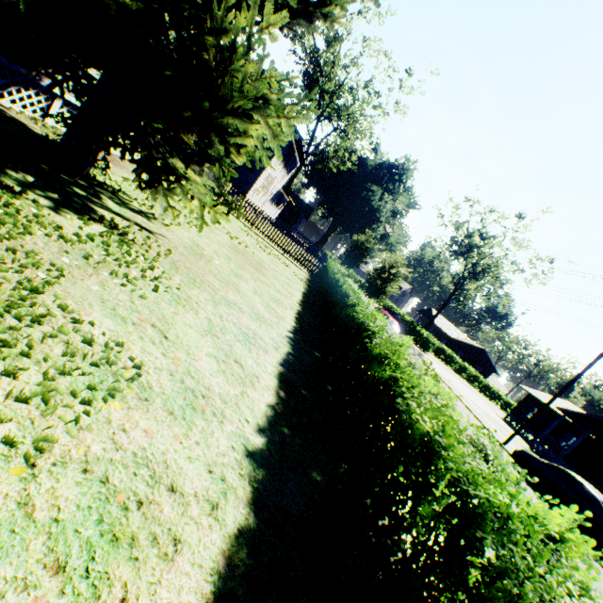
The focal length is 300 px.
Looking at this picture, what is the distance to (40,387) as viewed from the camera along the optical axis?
7.78ft

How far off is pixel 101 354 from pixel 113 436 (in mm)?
913

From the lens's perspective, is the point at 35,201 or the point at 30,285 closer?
the point at 30,285

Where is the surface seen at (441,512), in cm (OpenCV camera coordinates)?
(109, 165, 236)

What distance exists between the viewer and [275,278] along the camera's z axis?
13.1m

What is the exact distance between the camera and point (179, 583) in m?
2.01

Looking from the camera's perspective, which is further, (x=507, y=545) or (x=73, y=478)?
(x=73, y=478)

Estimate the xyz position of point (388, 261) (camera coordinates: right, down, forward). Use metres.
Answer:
(6.08, -2.79, 21.03)

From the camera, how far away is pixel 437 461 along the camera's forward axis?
2650mm

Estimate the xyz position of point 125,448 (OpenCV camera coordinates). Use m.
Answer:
(-1.47, 1.23, 2.52)

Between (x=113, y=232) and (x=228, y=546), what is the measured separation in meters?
5.68

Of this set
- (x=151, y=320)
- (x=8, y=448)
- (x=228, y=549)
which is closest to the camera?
(x=8, y=448)

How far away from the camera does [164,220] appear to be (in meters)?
8.79

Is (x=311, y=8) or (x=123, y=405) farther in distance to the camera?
(x=311, y=8)

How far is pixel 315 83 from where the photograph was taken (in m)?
42.0

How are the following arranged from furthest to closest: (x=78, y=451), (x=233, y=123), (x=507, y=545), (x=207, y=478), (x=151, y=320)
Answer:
(x=233, y=123), (x=151, y=320), (x=207, y=478), (x=78, y=451), (x=507, y=545)

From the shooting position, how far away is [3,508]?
68.9 inches

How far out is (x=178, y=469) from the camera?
2684 mm

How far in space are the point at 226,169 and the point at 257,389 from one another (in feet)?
25.3

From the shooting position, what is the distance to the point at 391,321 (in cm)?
1909

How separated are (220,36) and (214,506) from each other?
21.1ft

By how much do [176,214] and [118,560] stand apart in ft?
34.0

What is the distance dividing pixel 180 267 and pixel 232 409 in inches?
157
